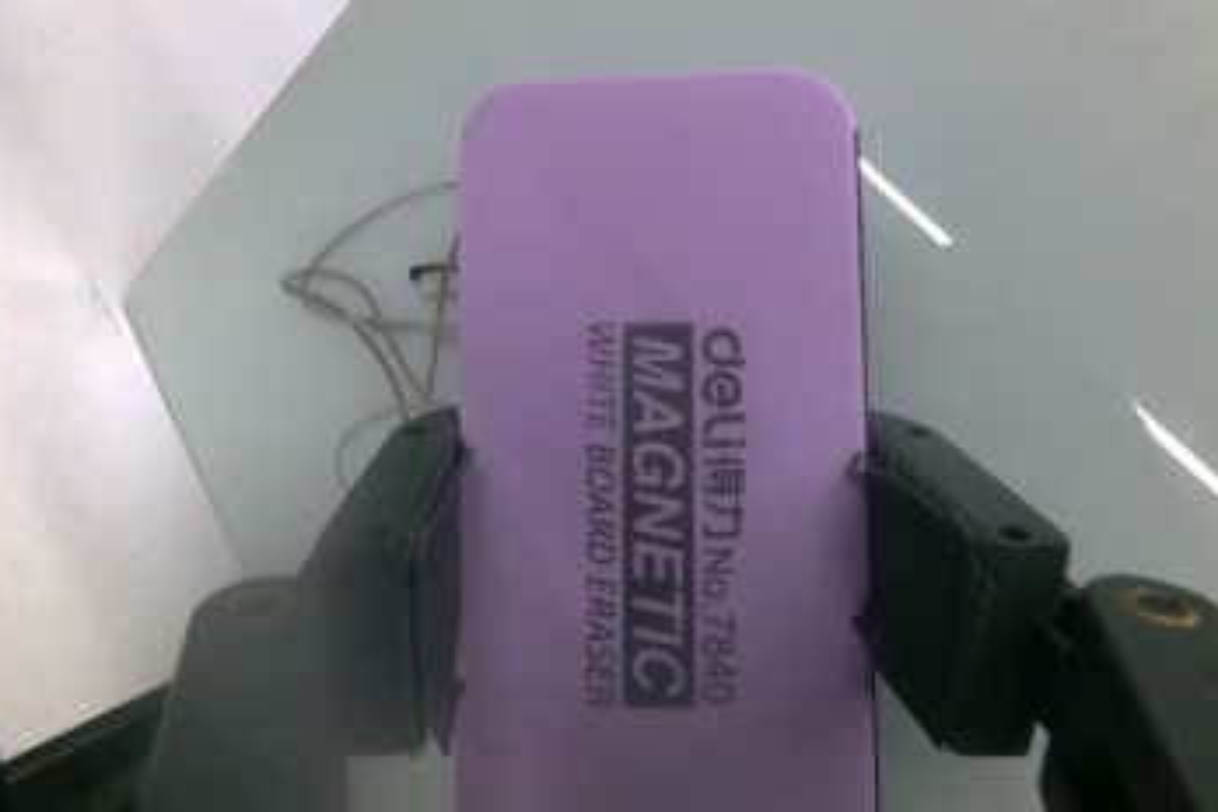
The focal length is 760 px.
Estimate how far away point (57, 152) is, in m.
0.218
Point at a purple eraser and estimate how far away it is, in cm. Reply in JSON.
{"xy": [666, 663], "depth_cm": 7.7}
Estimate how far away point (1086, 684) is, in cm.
6.1
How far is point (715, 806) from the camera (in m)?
0.076
